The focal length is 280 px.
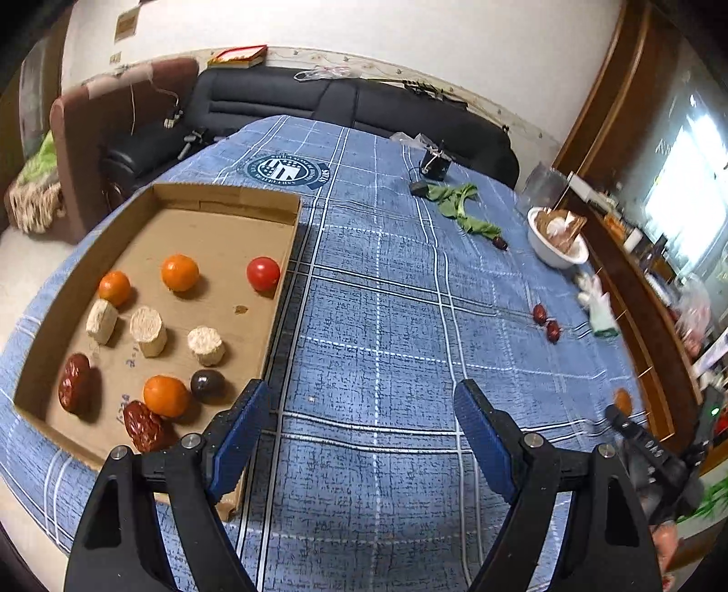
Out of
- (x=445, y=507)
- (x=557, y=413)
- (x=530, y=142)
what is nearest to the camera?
(x=445, y=507)

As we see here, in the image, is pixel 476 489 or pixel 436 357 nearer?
pixel 476 489

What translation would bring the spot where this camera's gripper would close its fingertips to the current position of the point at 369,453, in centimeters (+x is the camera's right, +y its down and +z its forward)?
(0.5, 7.0, 4.9)

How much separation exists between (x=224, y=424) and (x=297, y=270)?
205mm

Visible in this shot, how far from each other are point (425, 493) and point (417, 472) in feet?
0.061

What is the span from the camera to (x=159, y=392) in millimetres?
132

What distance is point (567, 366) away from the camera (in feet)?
0.948

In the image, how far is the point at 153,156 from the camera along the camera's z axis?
0.892m

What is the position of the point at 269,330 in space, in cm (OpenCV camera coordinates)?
(-6.2, 1.6, 18.0)

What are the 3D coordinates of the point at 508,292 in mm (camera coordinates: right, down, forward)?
(200, -19, 345)

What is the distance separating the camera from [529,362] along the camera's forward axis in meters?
0.276

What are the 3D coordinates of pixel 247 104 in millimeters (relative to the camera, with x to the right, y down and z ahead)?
(-590, -1034, 1073)

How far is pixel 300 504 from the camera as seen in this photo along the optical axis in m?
0.143

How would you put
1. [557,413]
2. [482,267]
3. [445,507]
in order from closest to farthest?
[445,507] → [557,413] → [482,267]

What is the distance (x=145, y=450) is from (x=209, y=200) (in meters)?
0.276

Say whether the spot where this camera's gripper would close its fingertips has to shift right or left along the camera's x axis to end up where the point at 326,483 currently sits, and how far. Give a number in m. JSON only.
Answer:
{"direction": "left", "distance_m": 0.024}

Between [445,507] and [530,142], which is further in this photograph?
[530,142]

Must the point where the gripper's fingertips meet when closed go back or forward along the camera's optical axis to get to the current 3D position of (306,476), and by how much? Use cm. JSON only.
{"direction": "forward", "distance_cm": 2.7}

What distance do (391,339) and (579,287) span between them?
1.436ft

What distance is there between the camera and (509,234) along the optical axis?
0.467 m

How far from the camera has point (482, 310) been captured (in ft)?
1.014

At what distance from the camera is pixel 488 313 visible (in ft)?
1.012

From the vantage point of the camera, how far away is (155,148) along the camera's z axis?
2.955 ft

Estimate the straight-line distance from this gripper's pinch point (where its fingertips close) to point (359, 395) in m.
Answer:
0.083

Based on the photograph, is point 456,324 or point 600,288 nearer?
point 456,324

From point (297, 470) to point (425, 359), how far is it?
145mm

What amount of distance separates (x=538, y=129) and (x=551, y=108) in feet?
0.587
